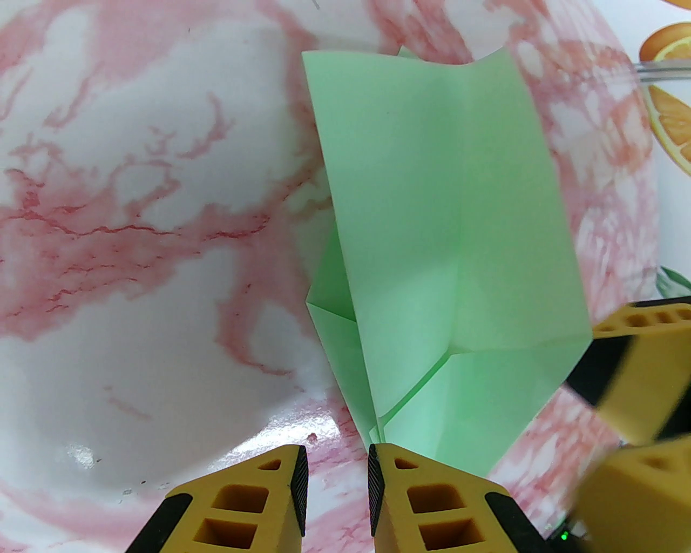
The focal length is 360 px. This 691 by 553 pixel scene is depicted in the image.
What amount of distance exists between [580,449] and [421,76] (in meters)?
0.37

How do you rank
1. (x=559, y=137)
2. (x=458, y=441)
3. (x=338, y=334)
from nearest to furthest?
(x=338, y=334)
(x=458, y=441)
(x=559, y=137)

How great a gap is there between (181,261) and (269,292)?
0.085 ft

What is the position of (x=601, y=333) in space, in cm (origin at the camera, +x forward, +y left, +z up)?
(8.7, -8.1, -1.7)

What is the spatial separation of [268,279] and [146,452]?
0.205 ft

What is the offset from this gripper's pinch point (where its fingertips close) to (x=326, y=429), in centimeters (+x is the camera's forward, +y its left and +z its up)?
(2.2, -0.2, -0.4)

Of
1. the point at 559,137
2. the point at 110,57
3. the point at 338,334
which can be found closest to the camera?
the point at 110,57

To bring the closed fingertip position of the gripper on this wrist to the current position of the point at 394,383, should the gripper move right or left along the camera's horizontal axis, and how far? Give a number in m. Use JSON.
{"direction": "right", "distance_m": 0.025}

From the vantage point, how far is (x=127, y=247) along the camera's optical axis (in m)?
0.08

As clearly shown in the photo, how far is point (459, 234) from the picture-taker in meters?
0.13

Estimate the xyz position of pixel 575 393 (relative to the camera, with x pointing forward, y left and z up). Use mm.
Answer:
(93, -77, -37)

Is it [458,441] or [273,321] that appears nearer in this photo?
[273,321]

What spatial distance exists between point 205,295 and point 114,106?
0.185 feet

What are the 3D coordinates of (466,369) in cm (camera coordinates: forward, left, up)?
(13.8, -5.3, -3.7)

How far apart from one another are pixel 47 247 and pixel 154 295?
0.03m

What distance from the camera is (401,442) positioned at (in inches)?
4.98

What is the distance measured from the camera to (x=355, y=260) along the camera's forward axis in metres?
0.11

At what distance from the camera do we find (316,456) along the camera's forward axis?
11.3 centimetres

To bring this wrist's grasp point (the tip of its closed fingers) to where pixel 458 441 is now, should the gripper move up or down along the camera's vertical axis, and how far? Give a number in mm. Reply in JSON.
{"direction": "down", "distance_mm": 25}

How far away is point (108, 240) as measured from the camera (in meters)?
0.08

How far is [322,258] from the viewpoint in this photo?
106 mm

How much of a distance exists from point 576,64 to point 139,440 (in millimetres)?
344

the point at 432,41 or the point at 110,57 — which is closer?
the point at 110,57

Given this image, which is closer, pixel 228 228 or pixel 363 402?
pixel 228 228

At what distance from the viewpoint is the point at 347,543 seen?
0.13 metres

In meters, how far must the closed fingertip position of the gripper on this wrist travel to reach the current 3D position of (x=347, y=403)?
0.03

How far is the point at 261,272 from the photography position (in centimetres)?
9.7
